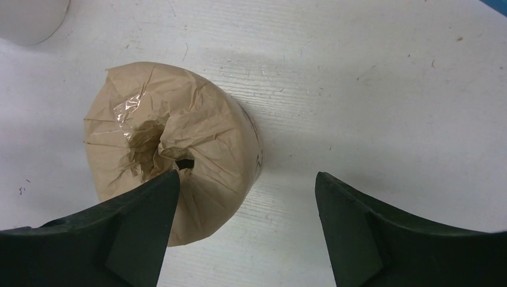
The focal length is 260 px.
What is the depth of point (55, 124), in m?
0.287
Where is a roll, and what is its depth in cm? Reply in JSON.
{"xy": [173, 143], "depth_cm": 14.9}
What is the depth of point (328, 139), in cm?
24.6
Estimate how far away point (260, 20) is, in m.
0.248
